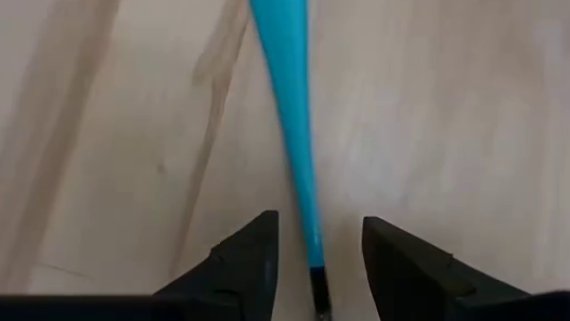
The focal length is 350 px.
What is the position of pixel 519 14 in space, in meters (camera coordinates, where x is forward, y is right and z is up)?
(0.129, 0.088, 0.055)

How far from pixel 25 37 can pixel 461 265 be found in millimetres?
158

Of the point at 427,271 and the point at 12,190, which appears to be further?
the point at 12,190

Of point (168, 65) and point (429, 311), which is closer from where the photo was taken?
point (429, 311)

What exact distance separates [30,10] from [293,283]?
13.7 cm

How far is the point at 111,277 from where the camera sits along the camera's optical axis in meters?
0.12

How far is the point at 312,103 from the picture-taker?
0.415 feet

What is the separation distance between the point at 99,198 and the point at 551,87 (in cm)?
16.8

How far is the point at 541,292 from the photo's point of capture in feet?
0.39

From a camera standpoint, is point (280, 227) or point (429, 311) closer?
point (429, 311)

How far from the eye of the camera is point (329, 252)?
0.397ft

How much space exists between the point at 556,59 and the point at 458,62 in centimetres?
3.7

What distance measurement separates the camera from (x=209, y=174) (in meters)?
0.12

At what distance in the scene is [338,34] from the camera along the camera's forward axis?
129 millimetres

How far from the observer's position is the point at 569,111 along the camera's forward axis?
0.411 feet

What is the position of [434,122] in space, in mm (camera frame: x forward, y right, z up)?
(125, 54, 14)

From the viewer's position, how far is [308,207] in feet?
0.38

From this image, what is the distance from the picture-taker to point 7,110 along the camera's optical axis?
12.7 centimetres

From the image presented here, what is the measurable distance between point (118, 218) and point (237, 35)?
78mm

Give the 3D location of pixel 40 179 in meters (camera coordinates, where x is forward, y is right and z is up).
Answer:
(0.124, -0.086, -0.007)

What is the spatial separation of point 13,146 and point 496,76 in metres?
0.18
